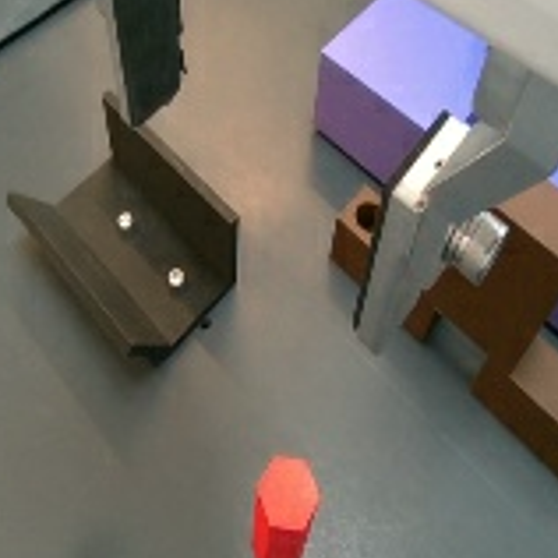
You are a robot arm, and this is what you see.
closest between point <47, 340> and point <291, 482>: point <291, 482>
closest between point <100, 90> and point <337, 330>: point <337, 330>
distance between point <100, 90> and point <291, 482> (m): 0.320
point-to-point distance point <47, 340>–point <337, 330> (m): 0.178
